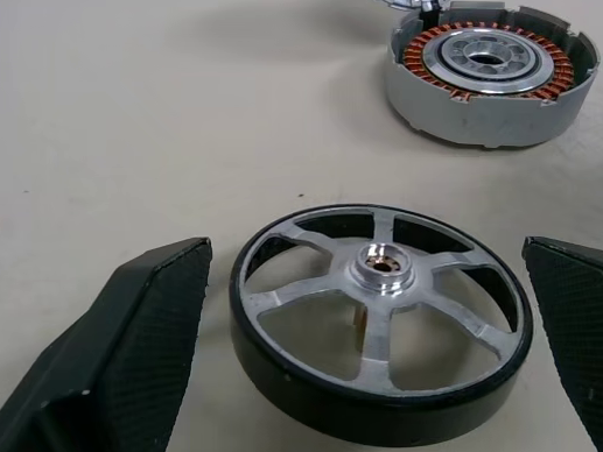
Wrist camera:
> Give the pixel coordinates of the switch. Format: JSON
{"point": null}
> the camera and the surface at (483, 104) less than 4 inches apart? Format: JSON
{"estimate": false}
